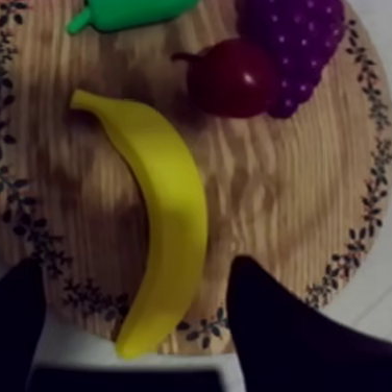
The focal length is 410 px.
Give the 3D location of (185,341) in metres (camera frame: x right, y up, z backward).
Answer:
(-0.005, -0.087, -0.231)

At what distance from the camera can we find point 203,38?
248 mm

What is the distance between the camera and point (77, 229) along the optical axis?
0.705ft

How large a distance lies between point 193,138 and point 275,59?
7.0 cm

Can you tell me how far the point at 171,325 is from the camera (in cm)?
20.2

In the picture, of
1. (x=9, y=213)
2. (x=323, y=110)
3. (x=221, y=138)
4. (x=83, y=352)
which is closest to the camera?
(x=9, y=213)

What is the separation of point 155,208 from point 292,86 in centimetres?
11.5

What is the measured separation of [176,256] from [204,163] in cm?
6.9

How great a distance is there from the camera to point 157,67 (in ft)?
0.780

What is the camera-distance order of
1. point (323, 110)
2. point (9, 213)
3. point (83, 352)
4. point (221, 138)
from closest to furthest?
point (9, 213) < point (83, 352) < point (221, 138) < point (323, 110)

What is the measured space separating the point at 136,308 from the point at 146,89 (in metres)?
0.126

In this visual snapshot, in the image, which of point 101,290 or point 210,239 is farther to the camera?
point 210,239

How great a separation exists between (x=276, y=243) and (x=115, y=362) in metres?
0.126

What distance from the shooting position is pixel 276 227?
25.9 centimetres

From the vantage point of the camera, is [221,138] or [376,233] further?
[376,233]

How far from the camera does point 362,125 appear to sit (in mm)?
282

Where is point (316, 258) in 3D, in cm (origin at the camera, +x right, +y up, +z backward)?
(8.2, -4.2, -26.5)

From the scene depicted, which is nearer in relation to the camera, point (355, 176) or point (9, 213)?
point (9, 213)

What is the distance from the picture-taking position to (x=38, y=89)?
0.209 m

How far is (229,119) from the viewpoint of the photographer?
0.253 meters

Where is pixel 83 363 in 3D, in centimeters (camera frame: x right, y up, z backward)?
(-6.5, -10.0, -21.9)

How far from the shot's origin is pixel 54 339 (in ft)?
0.705

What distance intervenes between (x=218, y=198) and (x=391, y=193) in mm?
157
